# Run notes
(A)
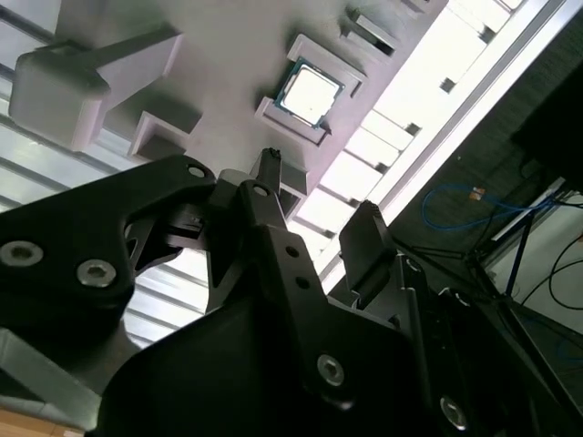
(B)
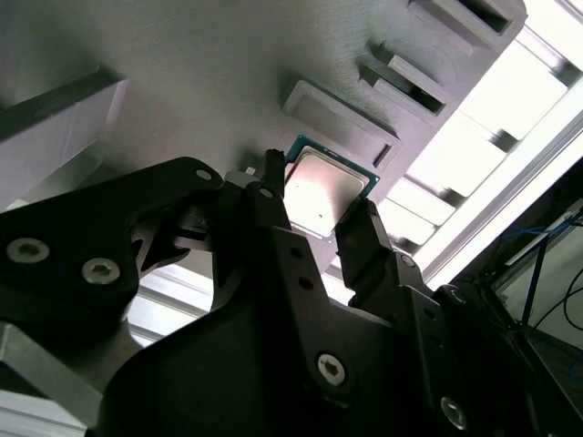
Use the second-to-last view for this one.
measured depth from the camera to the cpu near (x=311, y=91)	25 cm
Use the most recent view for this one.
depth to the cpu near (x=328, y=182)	14 cm
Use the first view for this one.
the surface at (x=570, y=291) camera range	136 cm
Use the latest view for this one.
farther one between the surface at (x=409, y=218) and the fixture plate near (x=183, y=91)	the surface at (x=409, y=218)
